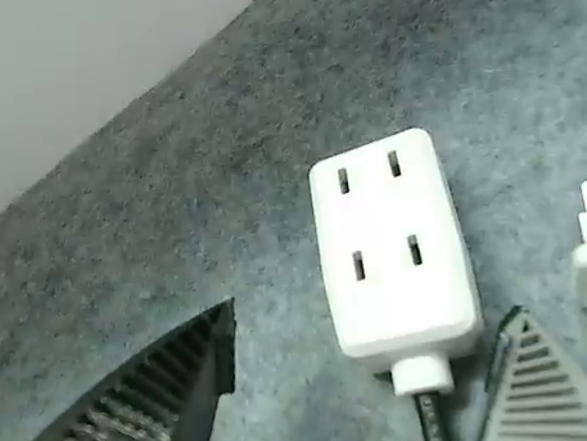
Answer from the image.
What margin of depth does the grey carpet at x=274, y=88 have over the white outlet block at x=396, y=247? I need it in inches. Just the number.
2.7
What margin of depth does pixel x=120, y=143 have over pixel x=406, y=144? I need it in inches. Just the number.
3.0
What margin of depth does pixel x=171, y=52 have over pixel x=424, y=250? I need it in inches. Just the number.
4.2
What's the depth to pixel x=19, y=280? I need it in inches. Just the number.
7.4
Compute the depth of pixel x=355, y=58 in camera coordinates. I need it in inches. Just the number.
6.9
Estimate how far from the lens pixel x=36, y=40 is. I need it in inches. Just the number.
7.6
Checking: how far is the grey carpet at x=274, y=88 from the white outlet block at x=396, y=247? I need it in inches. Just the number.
3.4
